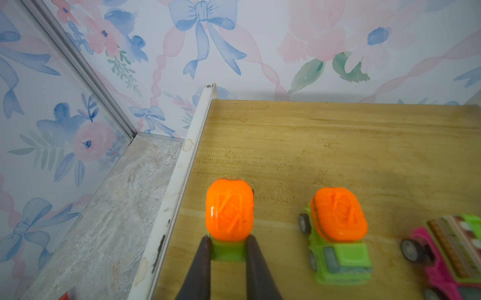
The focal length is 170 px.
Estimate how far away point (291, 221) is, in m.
0.13
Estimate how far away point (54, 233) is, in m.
0.51
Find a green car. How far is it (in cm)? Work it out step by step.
Pixel: (339, 260)
Endpoints: (309, 240), (365, 233)
Size in pixels = √((365 − 309)² + (240 − 233)²) = 56 px
True size ≈ 3.3 cm
Depth = focal length × true size ÷ size in pixels = 170 × 3.3 ÷ 56 = 10.0 cm
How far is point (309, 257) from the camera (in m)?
0.12
